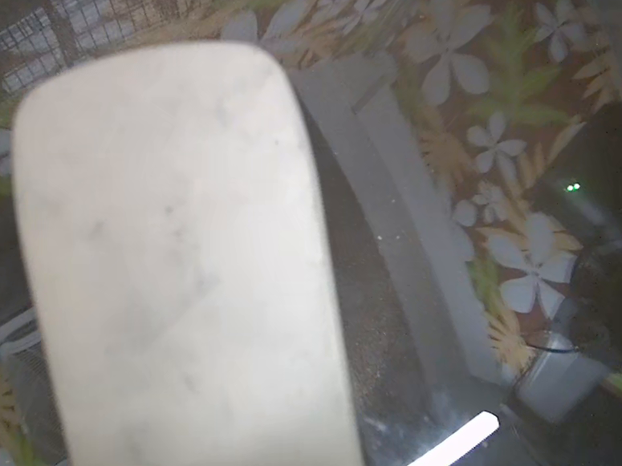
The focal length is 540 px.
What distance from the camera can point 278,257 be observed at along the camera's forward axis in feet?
0.24

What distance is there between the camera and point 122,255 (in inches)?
2.79

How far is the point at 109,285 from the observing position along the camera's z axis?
7.1 centimetres

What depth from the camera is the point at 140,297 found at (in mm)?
71

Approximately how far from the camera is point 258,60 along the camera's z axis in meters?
0.07

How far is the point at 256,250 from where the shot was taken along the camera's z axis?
7.4 centimetres

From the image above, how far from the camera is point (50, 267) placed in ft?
0.23

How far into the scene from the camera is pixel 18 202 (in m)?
0.07

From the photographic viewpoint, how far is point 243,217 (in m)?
0.07
